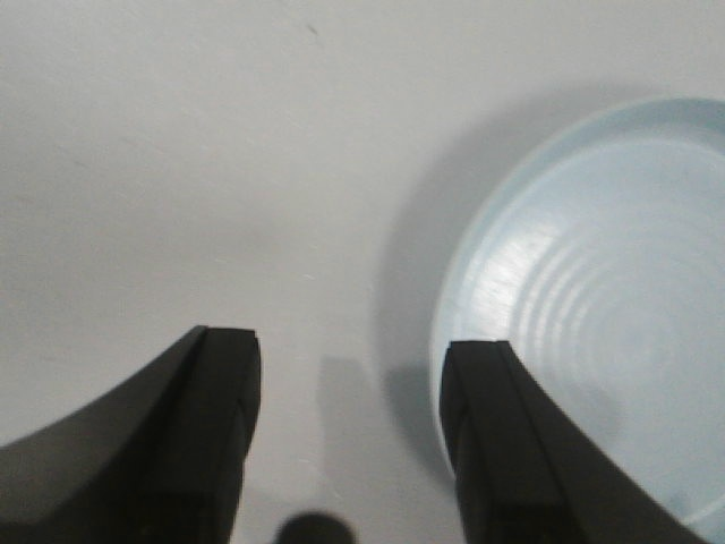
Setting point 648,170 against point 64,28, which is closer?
point 64,28

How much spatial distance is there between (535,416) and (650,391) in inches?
6.49

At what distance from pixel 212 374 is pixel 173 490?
0.027 metres

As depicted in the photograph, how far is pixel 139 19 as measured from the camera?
0.177m

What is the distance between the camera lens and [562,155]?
0.671 ft

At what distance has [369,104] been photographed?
0.632 ft

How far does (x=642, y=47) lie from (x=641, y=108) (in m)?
0.022

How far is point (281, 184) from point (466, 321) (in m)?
0.085

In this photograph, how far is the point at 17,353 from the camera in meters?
0.188

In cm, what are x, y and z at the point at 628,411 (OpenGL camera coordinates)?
(10.6, -6.6, -22.3)

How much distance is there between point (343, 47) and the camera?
0.188 metres

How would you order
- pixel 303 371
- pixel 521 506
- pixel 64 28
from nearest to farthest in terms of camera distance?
1. pixel 521 506
2. pixel 64 28
3. pixel 303 371

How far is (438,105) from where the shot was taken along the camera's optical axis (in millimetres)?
196

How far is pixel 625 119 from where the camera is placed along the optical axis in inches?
8.09

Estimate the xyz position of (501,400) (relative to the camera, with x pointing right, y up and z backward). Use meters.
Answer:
(0.023, -0.026, -0.093)

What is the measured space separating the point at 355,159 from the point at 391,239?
0.104ft

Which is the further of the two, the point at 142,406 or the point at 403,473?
the point at 403,473

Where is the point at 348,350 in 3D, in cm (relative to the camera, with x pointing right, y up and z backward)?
(-0.6, -3.8, -20.5)

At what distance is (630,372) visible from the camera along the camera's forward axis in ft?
0.727

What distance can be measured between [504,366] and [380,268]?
0.102 metres

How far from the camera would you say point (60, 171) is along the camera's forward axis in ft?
0.595

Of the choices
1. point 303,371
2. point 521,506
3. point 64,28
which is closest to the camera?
point 521,506
